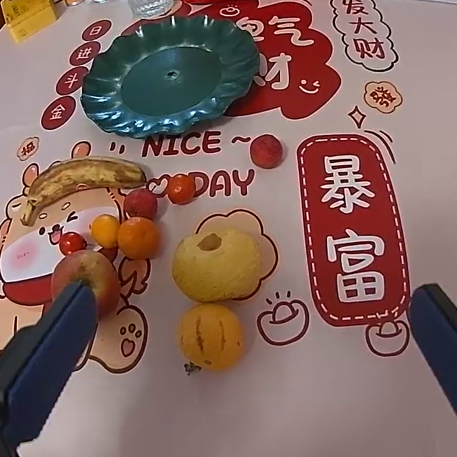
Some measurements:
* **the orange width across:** 4.0 cm
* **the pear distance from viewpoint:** 28.3 cm
